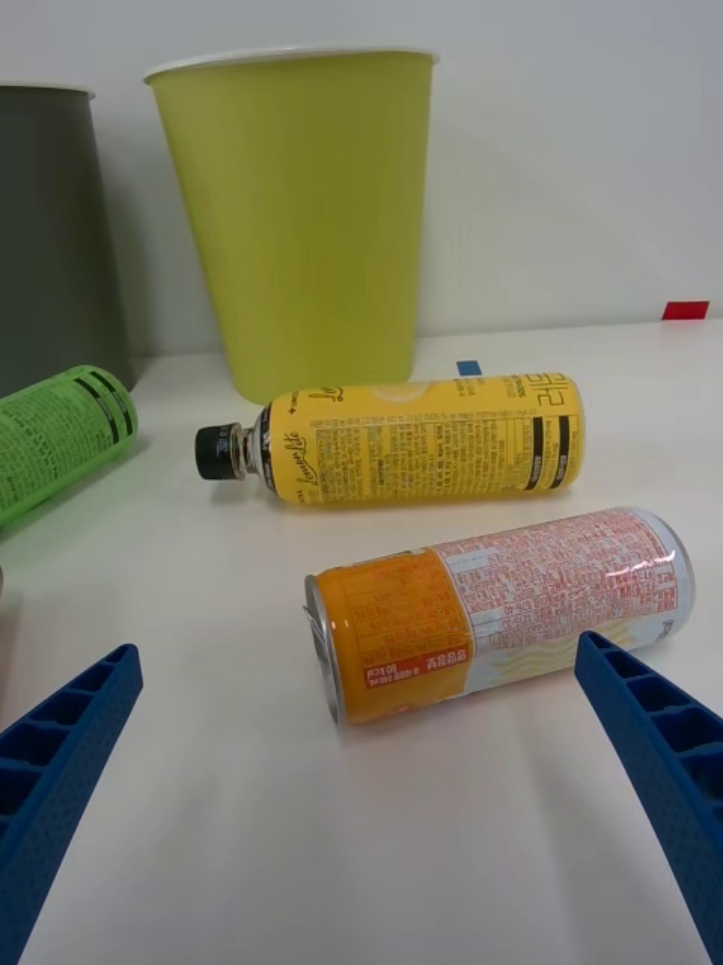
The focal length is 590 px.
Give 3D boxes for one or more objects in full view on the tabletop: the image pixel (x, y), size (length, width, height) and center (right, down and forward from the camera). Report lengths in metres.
- orange and white can: [414, 629]; [0.130, 0.037, 0.055]; [0.049, 0.052, 0.211] m

